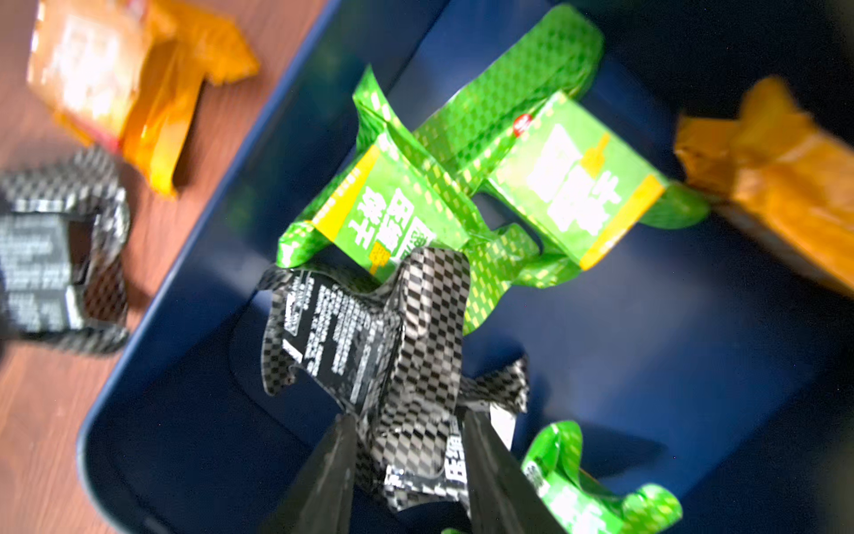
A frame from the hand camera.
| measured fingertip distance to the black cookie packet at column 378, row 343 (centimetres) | 3.1 |
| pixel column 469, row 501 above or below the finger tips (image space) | below |
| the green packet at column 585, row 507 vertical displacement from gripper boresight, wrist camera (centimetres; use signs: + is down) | 4.1 |
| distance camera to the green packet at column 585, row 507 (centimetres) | 11.5 |
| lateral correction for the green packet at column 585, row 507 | right |
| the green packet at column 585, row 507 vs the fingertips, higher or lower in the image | lower |
